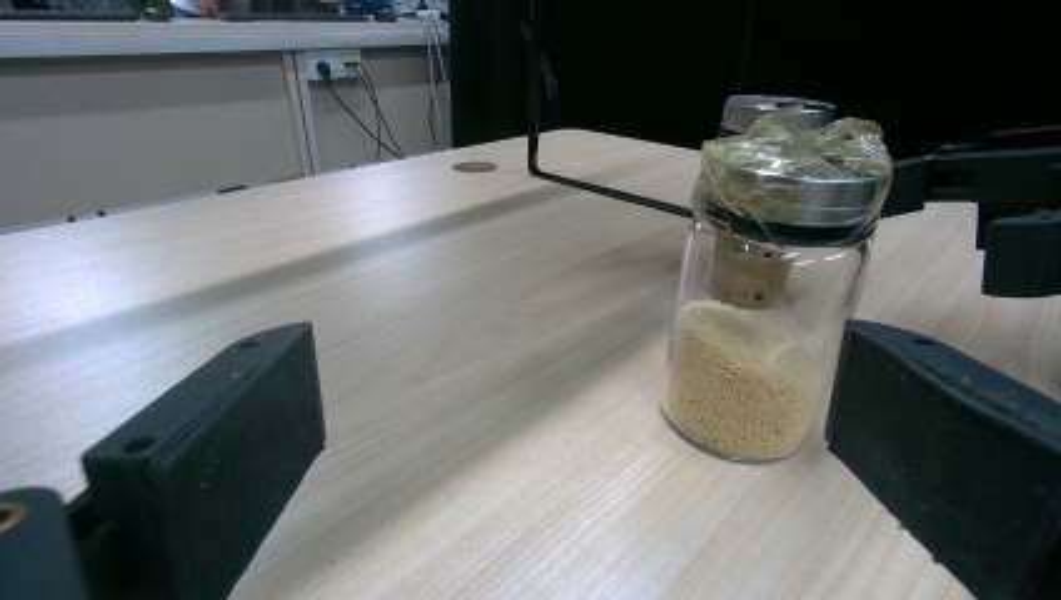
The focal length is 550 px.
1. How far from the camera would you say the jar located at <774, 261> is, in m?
0.165 meters, roughly.
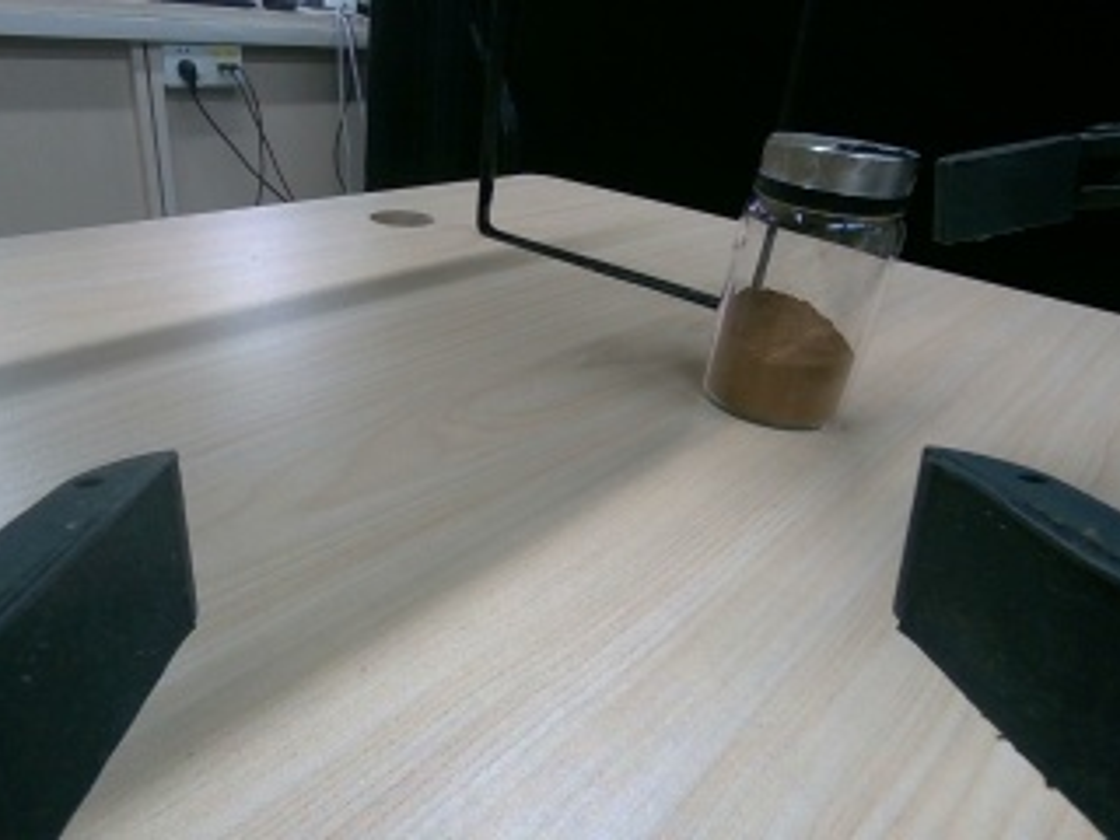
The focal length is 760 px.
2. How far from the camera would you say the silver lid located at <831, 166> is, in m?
0.261 meters, roughly.
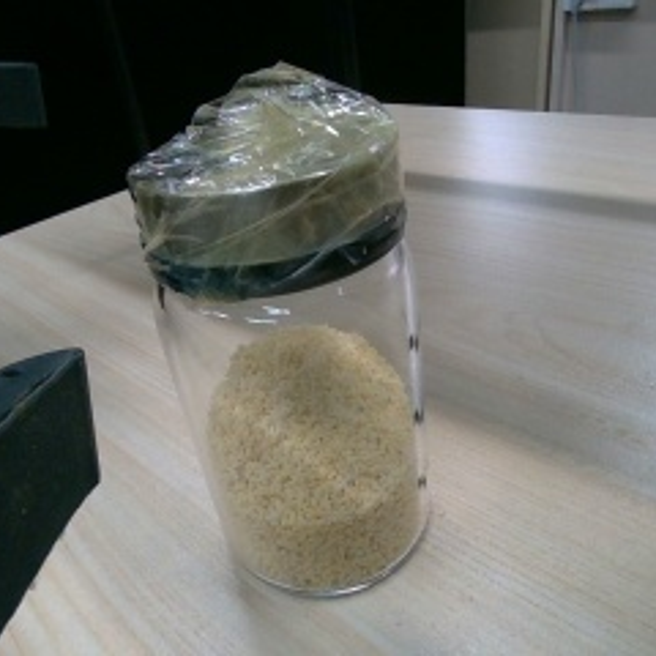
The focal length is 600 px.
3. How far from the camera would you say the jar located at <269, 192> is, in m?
0.100 meters, roughly.
